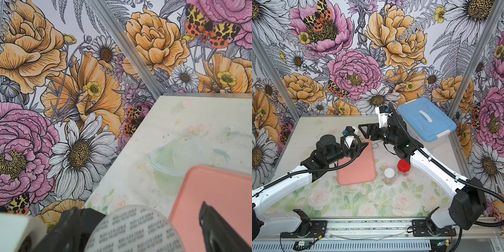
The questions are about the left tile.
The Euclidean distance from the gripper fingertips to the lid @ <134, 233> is 0.011 meters.
